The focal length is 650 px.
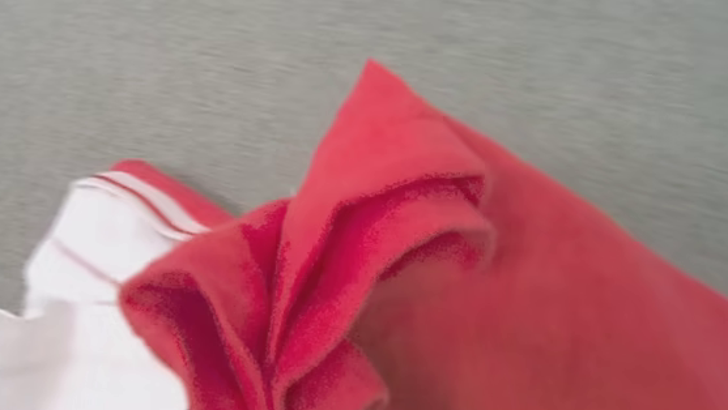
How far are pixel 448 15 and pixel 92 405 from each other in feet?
0.634

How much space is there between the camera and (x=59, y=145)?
0.266 m

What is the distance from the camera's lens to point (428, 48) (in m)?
0.256

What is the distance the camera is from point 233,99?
26.0 cm

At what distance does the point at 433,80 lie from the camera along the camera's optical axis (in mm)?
248

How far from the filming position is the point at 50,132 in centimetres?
27.1

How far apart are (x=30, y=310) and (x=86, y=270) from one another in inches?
0.82

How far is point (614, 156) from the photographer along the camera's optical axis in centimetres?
22.4

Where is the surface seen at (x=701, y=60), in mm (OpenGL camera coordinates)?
(114, 49, -237)

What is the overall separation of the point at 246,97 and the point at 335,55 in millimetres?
40

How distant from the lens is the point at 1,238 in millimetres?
252

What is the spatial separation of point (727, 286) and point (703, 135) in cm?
5.1

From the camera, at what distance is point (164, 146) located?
255 millimetres

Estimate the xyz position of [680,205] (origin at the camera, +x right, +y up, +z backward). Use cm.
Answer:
(9.6, 0.0, -21.3)

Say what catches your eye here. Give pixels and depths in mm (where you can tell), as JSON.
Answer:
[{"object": "red cloth", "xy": [353, 303]}, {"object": "white sleeve", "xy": [79, 355], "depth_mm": 173}]
